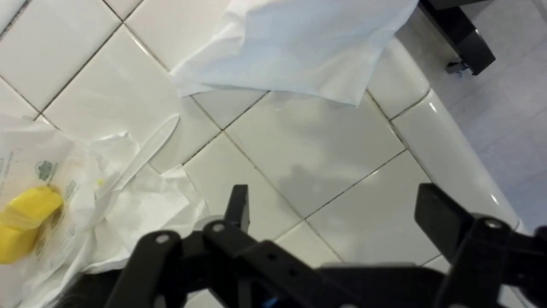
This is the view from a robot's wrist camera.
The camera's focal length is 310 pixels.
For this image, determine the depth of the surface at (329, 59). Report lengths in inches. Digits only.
9.3
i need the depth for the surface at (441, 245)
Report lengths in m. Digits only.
0.136
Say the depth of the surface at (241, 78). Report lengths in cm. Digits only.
22.8
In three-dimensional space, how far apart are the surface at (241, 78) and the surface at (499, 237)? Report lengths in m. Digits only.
0.178
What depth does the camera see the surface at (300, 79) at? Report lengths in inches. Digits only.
9.7
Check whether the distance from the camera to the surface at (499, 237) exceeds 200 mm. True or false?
false
